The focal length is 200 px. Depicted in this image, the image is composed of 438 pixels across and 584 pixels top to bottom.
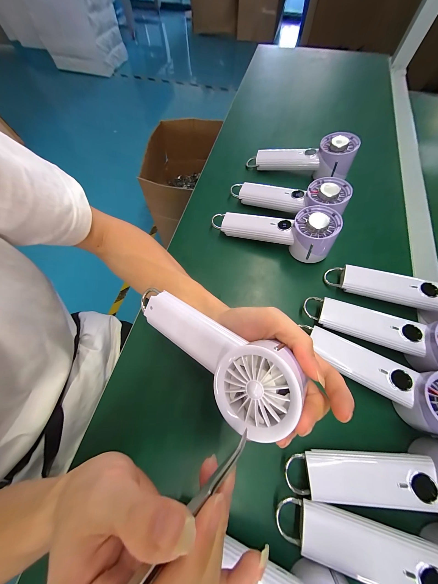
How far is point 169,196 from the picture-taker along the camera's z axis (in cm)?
82.9

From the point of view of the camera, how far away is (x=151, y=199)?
35.05 inches

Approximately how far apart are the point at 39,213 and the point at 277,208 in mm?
335

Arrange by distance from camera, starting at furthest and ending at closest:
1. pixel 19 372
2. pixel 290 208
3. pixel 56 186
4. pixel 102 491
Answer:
pixel 290 208, pixel 19 372, pixel 56 186, pixel 102 491

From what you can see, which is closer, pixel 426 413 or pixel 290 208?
pixel 426 413

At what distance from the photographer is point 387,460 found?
0.20m

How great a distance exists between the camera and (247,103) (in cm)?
53.8

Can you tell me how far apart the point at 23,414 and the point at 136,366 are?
156 mm

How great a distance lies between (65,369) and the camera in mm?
294

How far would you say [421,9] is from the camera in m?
0.51

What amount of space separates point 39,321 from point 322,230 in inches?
15.20

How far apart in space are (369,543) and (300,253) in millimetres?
315

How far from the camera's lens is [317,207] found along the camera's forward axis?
29.9 cm

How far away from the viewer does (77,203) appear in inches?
9.57

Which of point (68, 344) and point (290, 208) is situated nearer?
point (68, 344)

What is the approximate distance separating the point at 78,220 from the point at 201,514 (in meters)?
0.29

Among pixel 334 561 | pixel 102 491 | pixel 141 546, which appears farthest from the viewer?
pixel 334 561

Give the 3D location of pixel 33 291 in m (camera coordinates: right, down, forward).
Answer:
(-0.227, -0.001, 0.245)

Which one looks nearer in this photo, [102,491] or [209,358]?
[102,491]

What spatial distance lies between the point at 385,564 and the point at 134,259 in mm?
391

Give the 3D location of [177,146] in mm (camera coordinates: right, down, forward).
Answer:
(-225, -791, 1091)

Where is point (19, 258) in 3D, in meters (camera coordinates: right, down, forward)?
(-0.223, -0.037, 0.224)

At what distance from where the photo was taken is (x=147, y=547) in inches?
3.40
